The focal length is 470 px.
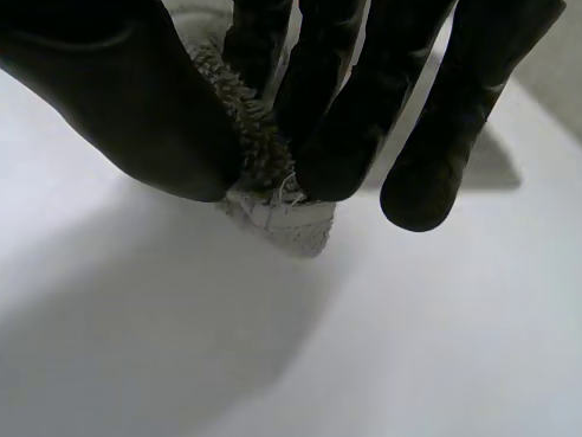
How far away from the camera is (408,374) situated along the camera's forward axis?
21.1cm

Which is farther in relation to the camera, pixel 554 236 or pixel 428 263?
pixel 554 236

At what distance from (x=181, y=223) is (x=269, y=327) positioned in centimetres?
5.6

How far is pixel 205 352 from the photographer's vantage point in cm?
16.8

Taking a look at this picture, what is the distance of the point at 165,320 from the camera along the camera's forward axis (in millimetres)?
167

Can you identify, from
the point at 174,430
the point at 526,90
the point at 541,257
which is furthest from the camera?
the point at 526,90

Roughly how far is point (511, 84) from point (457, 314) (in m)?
0.410

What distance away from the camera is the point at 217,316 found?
0.178 m

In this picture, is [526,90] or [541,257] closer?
[541,257]

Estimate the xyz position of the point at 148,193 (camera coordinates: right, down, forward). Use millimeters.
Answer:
(-60, -10, 193)

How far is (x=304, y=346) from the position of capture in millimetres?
191

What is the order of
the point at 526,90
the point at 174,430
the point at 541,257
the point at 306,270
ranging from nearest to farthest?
the point at 174,430 → the point at 306,270 → the point at 541,257 → the point at 526,90

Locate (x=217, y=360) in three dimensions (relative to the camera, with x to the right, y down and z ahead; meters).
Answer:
(-0.027, 0.052, 0.168)

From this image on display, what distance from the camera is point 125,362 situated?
15.1 centimetres

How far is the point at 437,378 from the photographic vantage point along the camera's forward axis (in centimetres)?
21.9

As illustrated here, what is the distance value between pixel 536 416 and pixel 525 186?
0.218 meters

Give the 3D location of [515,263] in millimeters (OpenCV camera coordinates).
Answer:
(147, 30, 311)

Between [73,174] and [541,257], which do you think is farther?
[541,257]

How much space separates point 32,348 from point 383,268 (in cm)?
16.4

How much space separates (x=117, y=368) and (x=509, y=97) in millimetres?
511

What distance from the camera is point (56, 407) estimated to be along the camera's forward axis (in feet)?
0.435

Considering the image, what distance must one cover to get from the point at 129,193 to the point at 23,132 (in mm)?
48

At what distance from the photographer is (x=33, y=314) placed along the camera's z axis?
0.144 m
